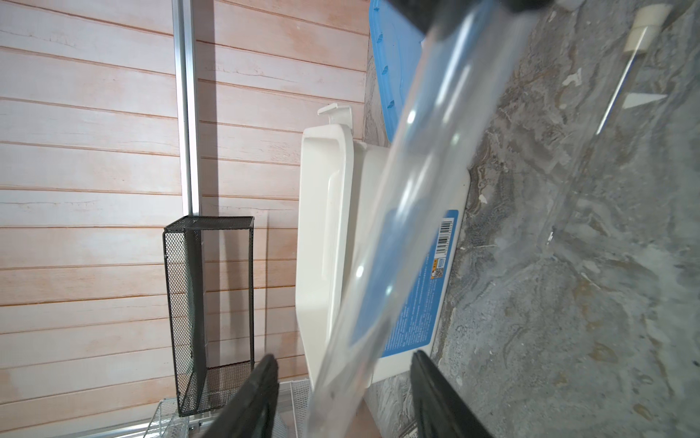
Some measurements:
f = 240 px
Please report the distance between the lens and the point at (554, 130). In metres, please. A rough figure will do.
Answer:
Roughly 0.21 metres.
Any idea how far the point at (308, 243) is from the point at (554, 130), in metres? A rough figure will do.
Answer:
~0.37 metres
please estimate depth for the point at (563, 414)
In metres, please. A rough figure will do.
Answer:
0.21 metres, roughly.
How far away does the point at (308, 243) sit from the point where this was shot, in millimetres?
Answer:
465 millimetres, roughly.
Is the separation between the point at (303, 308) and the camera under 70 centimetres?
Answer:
Yes.
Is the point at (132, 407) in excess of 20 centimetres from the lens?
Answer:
Yes.
